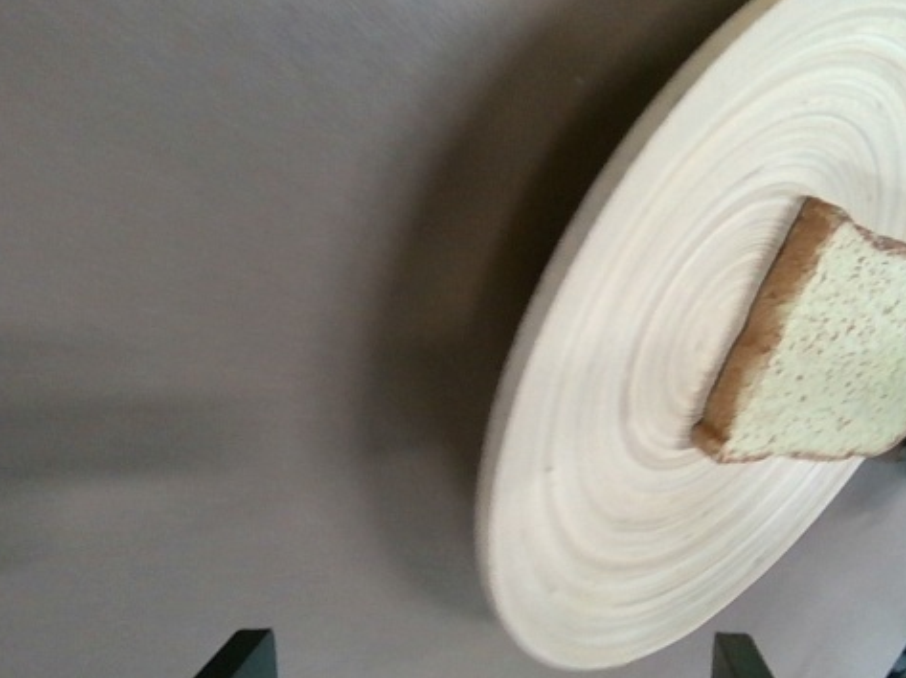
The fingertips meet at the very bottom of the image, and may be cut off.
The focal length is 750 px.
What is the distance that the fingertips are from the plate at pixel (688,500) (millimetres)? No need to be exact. 200 mm
